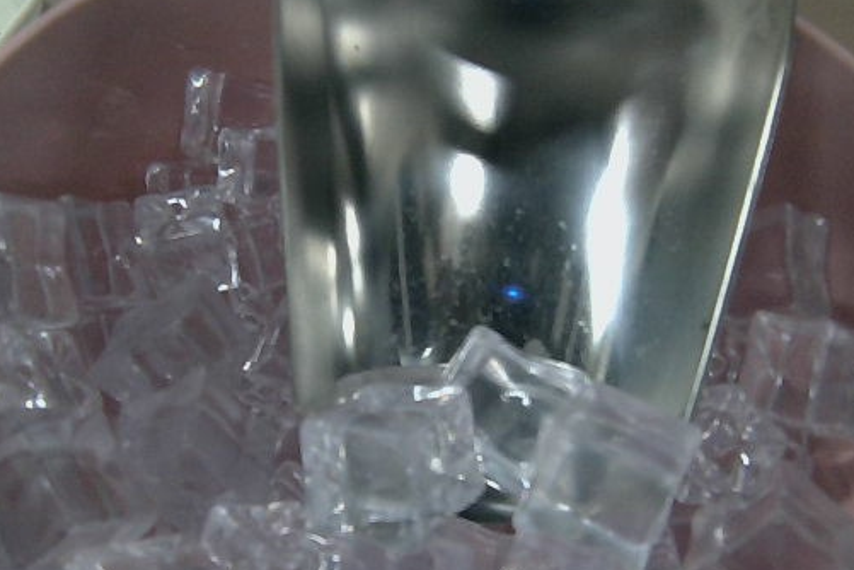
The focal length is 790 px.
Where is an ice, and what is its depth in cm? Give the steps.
Pixel: (829, 378)
Endpoints: (806, 432), (834, 321)
Apparent size = √((834 − 806)² + (432 − 321)²) = 114 px
Physical size ≈ 2.4 cm
Distance = focal length × physical size ÷ apparent size = 790 × 2.4 ÷ 114 = 16.6 cm
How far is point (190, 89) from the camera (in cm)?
19.5
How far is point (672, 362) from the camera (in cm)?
13.4
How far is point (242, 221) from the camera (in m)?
0.179
